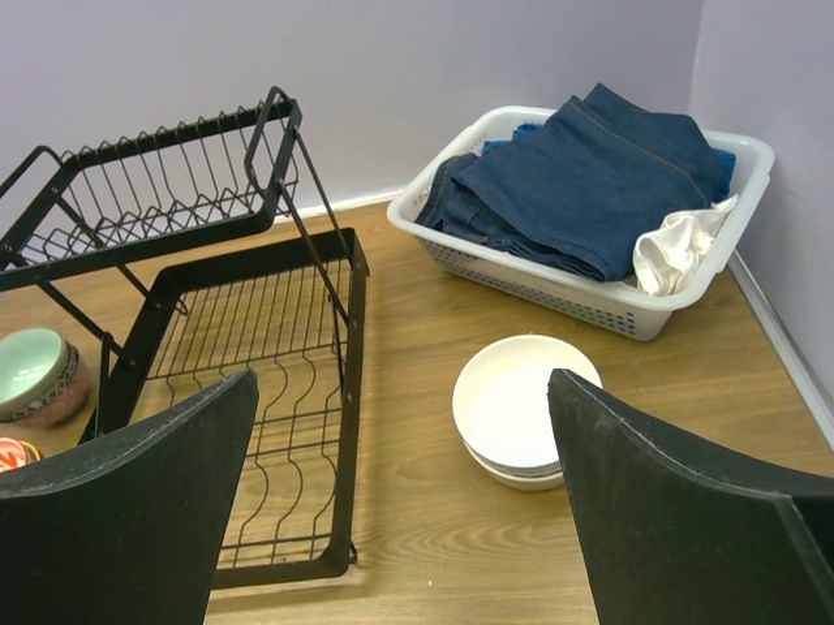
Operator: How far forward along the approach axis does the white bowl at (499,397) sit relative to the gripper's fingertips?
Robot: 13.5 centimetres
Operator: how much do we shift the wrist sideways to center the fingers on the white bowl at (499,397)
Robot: right 7.1 centimetres
